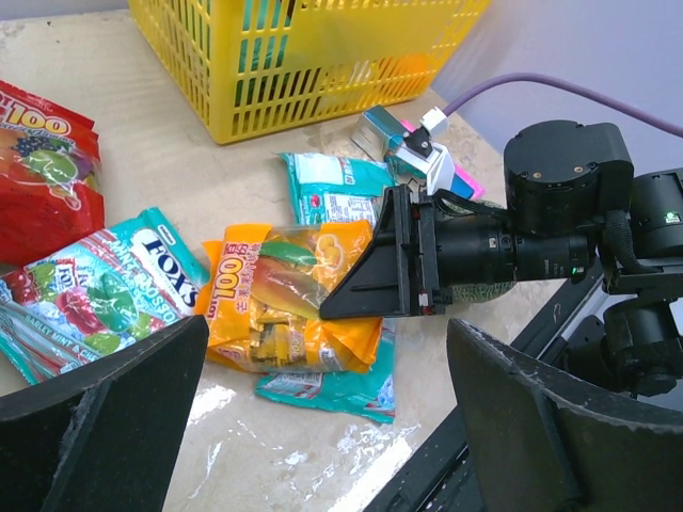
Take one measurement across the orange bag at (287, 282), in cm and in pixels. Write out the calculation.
Physical size ≈ 12.9 cm
Opposite edges: (286, 228), (290, 371)
Apparent size = √((290 − 286)² + (371 − 228)²) = 143 px
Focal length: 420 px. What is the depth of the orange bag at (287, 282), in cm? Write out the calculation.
Depth = focal length × physical size / apparent size = 420 × 12.9 / 143 = 37.9 cm
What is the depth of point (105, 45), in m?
0.547
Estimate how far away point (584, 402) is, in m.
0.075
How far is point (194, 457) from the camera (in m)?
0.344
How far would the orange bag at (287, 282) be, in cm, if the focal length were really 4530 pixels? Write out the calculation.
Depth = focal length × physical size / apparent size = 4530 × 12.9 / 143 = 408.7 cm
